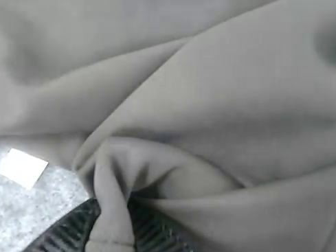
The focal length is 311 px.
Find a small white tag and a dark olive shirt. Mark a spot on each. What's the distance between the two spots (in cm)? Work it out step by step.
Small white tag: at (23, 168), depth ≈ 12.4 cm
Dark olive shirt: at (205, 103), depth ≈ 13.1 cm
Gap in the image plane ≈ 7.9 cm
Depth gap = 13.1 - 12.4 = 0.7 cm
Straight-line distance = √(gap in the image plane² + depth gap²) = √(7.9² + 0.7²) = 7.9 cm
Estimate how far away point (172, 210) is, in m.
0.139
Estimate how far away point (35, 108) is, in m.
0.128
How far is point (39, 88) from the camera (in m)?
0.128
